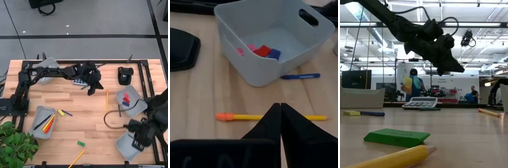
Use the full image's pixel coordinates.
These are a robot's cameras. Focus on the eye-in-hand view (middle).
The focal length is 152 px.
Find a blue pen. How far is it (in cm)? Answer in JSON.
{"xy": [300, 75], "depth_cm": 30.2}
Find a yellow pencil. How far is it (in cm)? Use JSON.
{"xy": [249, 117], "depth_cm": 22.9}
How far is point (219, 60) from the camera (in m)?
0.283
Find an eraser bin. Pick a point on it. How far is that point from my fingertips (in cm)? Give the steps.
Where the fingertips would meet: at (283, 111), depth ≈ 11.0 cm
Eraser bin: at (272, 42), depth ≈ 34.5 cm
Forward = object depth - fingertip depth = 34.5 - 11.0 = 23.5 cm
Right of the fingertips ≈ -0.1 cm
Down from the fingertips ≈ -11.6 cm
Distance = √(forward² + right² + down²) = √(23.5² + (-0.1)² + (-11.6)²) = 26.2 cm
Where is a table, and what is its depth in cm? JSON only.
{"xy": [175, 102], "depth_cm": 21.9}
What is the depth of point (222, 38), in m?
0.259
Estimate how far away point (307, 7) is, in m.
0.327
